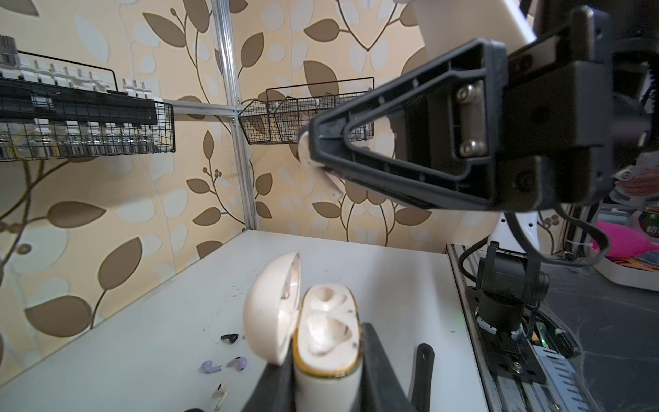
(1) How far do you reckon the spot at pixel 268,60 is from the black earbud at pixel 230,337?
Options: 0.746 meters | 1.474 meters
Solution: 0.746 meters
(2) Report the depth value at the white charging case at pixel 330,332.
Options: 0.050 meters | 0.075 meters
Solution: 0.075 meters
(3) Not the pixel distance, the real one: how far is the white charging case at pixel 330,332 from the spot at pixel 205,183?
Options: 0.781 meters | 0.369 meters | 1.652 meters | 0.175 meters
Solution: 0.781 meters
